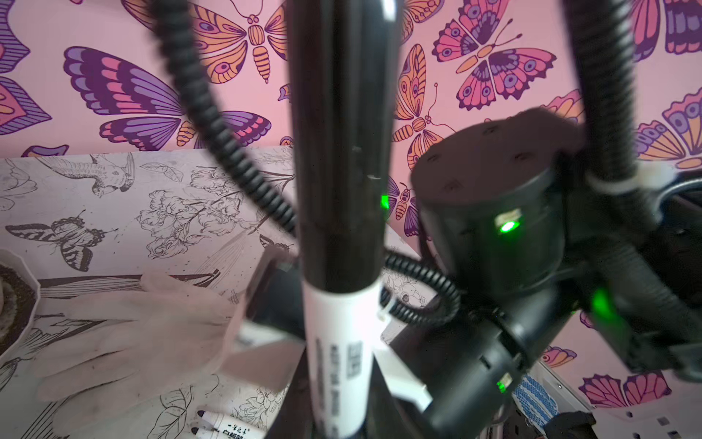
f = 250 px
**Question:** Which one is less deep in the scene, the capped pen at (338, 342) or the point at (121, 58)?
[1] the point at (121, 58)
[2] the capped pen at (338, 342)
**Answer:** 2

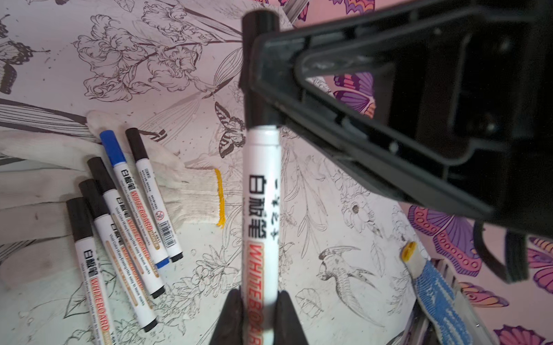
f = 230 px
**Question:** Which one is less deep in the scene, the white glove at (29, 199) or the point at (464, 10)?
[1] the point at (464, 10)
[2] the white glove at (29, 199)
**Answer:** 1

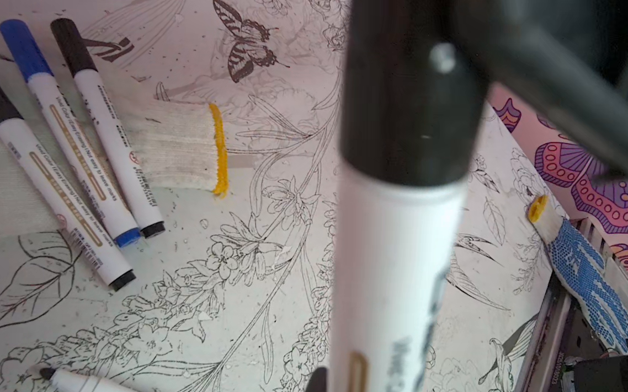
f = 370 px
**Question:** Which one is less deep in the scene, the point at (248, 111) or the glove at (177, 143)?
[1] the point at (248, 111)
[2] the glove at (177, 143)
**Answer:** 2

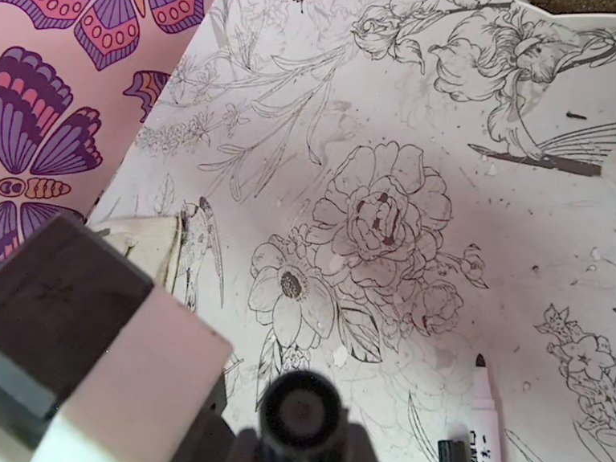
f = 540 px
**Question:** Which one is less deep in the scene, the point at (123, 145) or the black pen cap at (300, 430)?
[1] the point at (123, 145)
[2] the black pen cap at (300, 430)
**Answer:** 2

